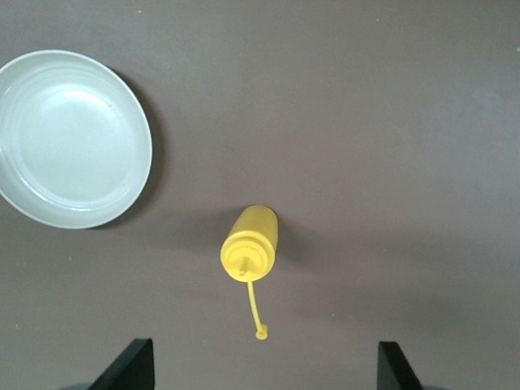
1. what's the side-to-side gap from the fingers to the beige plate at <62, 138>
A: 25.9 centimetres to the right B: 25.9 centimetres to the left
B: 25.9 centimetres to the left
2. How far must you still advance to be level with the beige plate at <62, 138>?
A: 30.0 centimetres B: 18.4 centimetres
A: 30.0 centimetres
3. Compute the distance from the fingertips to the upright yellow squeeze bottle at <249, 243>.
A: 17.8 centimetres B: 35.9 centimetres C: 25.3 centimetres D: 50.9 centimetres
A: 17.8 centimetres
